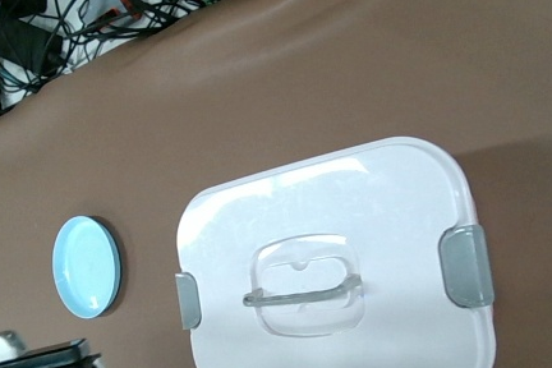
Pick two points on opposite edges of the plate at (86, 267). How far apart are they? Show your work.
Real size: about 18.6 cm
Opposite edges: (86, 216), (86, 318)
Apparent size = 318 - 216 = 102 px
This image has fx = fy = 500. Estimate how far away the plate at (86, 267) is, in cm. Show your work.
Depth = focal length * real size / apparent size = 500 * 18.6 / 102 = 91.2 cm
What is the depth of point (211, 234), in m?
0.54
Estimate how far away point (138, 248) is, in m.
0.82
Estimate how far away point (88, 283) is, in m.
0.89
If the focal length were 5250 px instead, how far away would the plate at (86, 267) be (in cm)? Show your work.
Depth = focal length * real size / apparent size = 5250 * 18.6 / 102 = 957.4 cm
